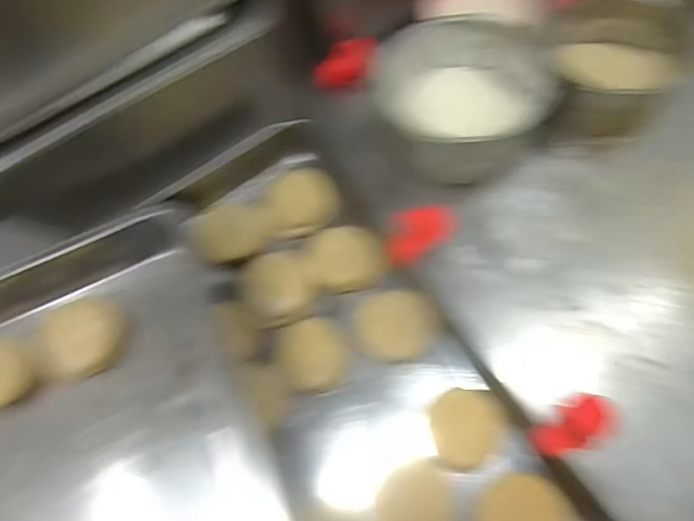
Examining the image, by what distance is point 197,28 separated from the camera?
1.485 feet

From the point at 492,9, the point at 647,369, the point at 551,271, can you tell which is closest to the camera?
the point at 647,369

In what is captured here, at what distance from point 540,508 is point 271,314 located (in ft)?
0.881

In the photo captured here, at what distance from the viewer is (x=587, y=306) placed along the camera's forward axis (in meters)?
0.449

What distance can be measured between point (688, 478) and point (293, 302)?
34.9 cm

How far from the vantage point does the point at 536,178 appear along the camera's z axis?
19.86 inches

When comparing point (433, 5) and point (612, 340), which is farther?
point (433, 5)

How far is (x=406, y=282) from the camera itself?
45.1 cm

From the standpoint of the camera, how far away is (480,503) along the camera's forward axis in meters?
0.380

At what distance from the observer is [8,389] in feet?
1.444

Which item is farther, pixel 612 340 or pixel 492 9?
pixel 492 9

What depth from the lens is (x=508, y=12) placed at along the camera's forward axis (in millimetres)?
517

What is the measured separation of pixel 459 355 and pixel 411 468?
101 mm

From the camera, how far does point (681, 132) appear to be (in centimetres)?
48.8

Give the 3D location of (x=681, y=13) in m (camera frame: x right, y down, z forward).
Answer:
(0.314, -0.231, 0.471)

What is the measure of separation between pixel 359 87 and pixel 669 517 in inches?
18.83

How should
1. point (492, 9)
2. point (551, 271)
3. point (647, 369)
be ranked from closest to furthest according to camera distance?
point (647, 369), point (551, 271), point (492, 9)

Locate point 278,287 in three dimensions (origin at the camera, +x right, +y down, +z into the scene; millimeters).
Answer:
(-64, 25, 471)

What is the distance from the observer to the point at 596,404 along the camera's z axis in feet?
1.167

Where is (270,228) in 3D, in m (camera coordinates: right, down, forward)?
(-0.077, -0.032, 0.503)

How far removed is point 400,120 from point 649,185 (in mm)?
256

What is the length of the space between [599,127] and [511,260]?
0.165 meters

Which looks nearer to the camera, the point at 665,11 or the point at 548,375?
the point at 548,375
